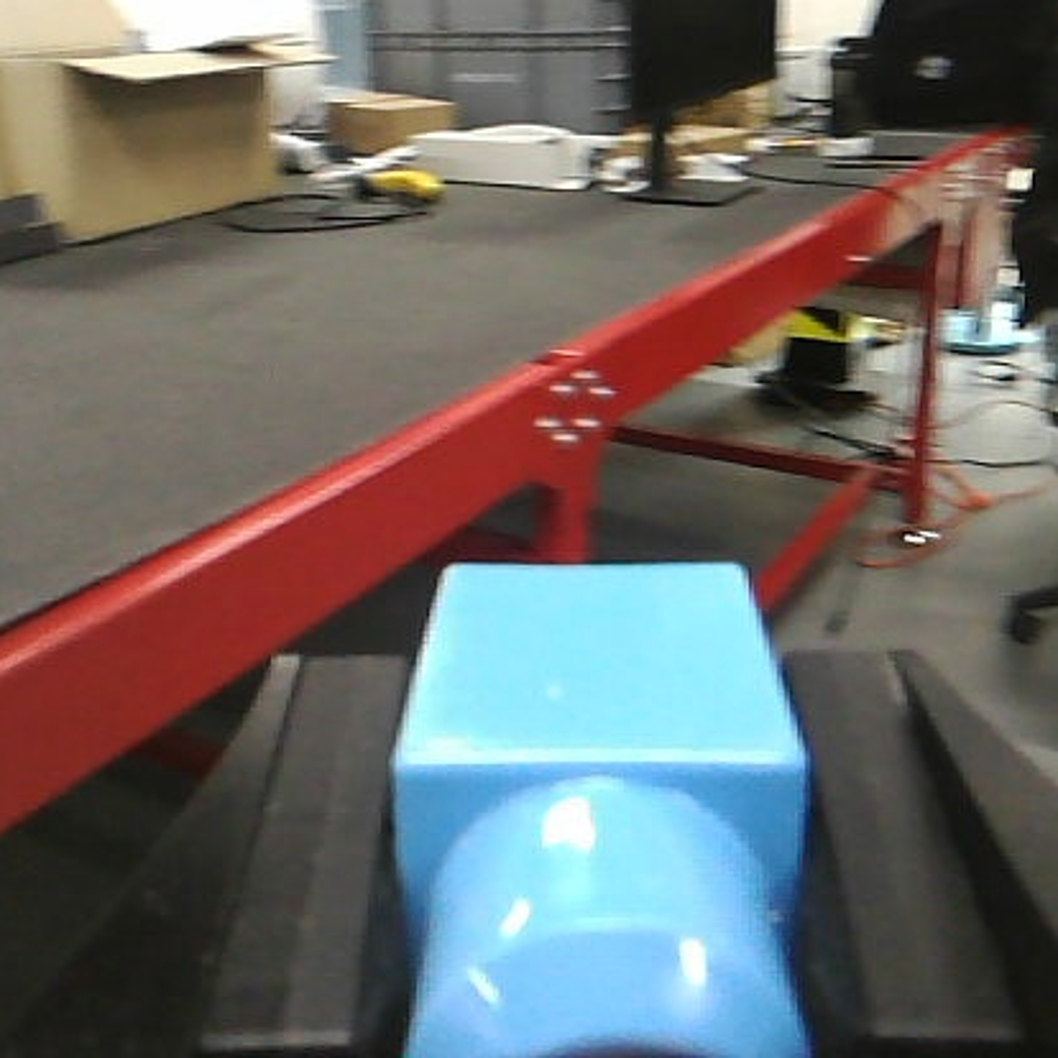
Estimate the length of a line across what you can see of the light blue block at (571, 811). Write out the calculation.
Real size: about 3.0 cm
Endpoints: (395, 813), (806, 809)
Size in the image = sqrt((806 - 395)^2 + (813 - 809)^2) = 411 px
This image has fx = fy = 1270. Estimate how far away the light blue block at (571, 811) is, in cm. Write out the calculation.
Distance from the camera = focal length * real size / size in the image = 1270 * 3.0 / 411 = 9.3 cm
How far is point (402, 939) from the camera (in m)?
0.09
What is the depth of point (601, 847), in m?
0.09
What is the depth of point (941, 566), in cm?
292.5
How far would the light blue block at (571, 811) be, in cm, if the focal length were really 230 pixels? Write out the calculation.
Distance from the camera = focal length * real size / size in the image = 230 * 3.0 / 411 = 1.7 cm
